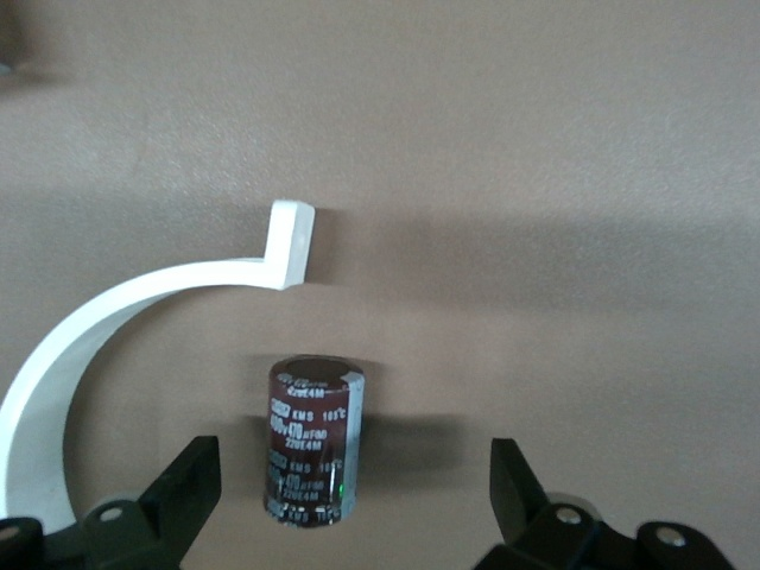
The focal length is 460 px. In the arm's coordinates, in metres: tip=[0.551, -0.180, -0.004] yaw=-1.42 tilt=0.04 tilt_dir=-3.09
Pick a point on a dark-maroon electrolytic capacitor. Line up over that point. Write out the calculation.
Dark-maroon electrolytic capacitor: at (312, 441)
Going straight down, the gripper lands at: (354, 464)
Error right in the image ≈ -0.010 m
Error up in the image ≈ 0.022 m
Image right, in the arm's axes = (cos(yaw), sin(yaw)) = (cos(-1.42), sin(-1.42)) = (0.150, -0.989)
Image up, in the arm's axes = (-sin(yaw), cos(yaw)) = (0.989, 0.150)
Move = error right · image right + error up · image up = -0.010 · (0.150, -0.989) + 0.022 · (0.989, 0.150) = (0.020, 0.013) m
New position = tip + move = (0.551, -0.180) + (0.020, 0.013) = (0.571, -0.167) m
Distance to move = √(0.020² + 0.013²) = 0.024 m
Lined up before moving (within 0.02 m)? 0.024 ≥ 0.02, so no
